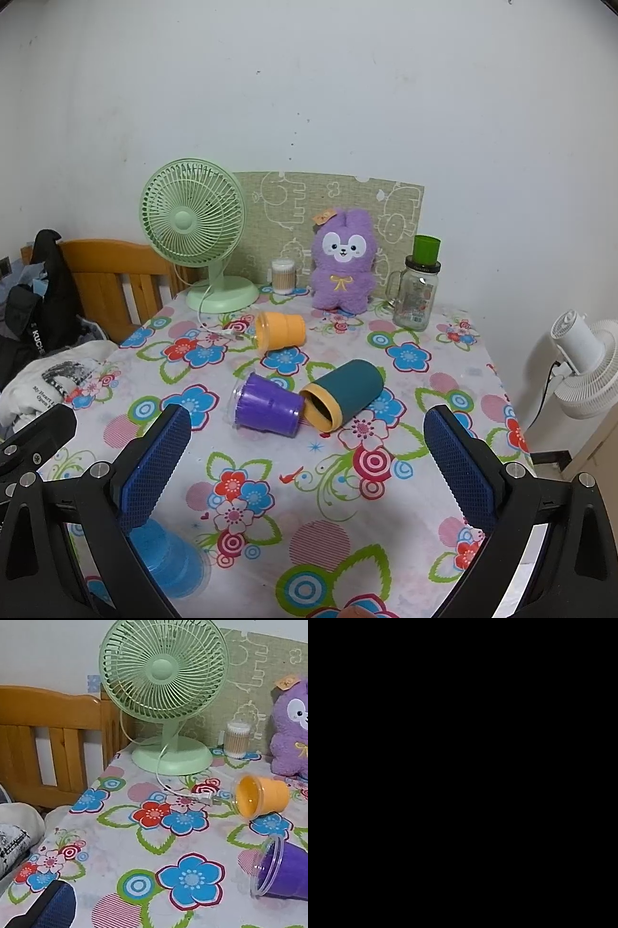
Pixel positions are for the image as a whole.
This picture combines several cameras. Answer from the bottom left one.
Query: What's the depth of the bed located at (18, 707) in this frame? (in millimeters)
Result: 706 mm
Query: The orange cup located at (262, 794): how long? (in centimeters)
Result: 9.4 cm
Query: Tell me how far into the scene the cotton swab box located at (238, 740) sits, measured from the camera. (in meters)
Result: 0.678 m
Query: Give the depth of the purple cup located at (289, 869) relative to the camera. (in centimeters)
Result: 32.1 cm
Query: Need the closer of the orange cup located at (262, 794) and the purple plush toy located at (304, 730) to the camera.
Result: The orange cup
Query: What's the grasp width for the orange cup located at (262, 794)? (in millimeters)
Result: 61 mm
